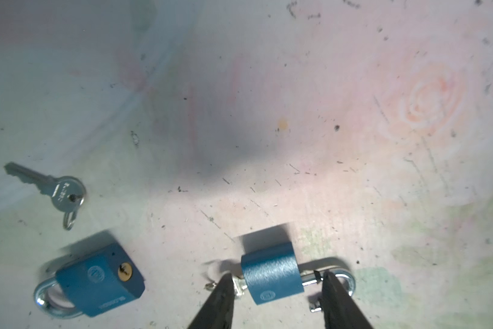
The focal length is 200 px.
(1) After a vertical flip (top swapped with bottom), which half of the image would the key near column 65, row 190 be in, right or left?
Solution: left
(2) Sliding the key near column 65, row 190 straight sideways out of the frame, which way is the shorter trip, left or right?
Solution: left
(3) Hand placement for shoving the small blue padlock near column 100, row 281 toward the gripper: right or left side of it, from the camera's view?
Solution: left
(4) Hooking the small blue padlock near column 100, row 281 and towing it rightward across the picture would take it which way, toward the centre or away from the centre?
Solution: toward the centre
